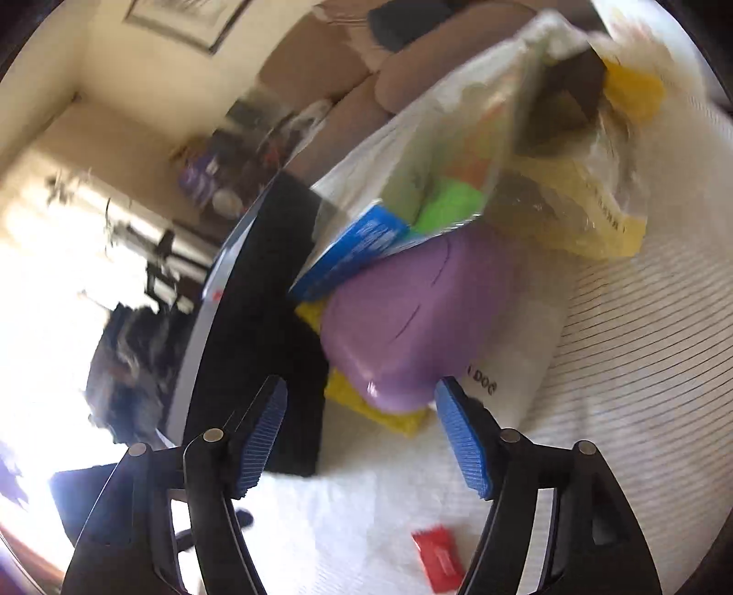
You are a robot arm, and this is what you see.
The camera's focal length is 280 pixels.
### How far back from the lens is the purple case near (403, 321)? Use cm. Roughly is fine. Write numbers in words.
Fifteen centimetres

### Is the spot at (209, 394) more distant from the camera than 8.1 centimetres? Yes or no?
Yes

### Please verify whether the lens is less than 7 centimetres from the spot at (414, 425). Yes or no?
No

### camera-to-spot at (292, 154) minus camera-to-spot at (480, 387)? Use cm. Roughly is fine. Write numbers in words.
One hundred two centimetres

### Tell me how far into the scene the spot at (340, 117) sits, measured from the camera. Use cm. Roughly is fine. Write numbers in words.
Eighty-eight centimetres

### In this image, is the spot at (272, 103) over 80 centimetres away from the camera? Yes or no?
Yes

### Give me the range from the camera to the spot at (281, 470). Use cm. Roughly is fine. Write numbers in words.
Twenty-one centimetres

